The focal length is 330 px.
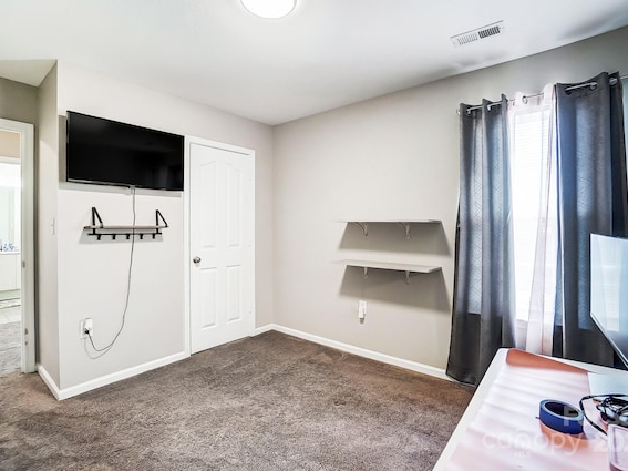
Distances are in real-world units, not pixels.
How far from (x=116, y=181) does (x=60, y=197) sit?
1.28ft

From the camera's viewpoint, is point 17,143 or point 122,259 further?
point 17,143

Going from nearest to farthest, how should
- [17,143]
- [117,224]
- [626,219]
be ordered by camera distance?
[626,219], [117,224], [17,143]

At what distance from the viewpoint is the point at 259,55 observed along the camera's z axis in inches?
95.3

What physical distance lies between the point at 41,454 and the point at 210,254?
1.96 m

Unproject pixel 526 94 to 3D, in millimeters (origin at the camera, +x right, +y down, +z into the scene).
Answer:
(1502, -992, 2318)

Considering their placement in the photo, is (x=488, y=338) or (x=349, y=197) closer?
(x=488, y=338)

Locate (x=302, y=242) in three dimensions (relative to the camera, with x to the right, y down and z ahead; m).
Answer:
(-0.12, 0.08, 3.86)

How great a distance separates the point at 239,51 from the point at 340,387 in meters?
2.63

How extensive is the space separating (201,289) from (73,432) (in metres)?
1.53

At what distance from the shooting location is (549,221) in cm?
215

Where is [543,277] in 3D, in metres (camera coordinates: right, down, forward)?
(1.53, 0.28, 2.19)

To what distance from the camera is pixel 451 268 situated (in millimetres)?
2728

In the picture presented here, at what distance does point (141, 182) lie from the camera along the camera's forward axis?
2.88 meters

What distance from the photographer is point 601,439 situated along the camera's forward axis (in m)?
0.88

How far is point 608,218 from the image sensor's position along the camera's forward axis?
1.94 meters

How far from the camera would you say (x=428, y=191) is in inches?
112

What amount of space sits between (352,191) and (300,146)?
915 mm

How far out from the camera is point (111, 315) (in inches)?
110

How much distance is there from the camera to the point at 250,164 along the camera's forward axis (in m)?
3.88

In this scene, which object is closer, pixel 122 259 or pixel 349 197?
pixel 122 259

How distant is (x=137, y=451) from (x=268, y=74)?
273 centimetres

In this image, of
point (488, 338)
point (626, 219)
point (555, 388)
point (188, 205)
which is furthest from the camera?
point (188, 205)
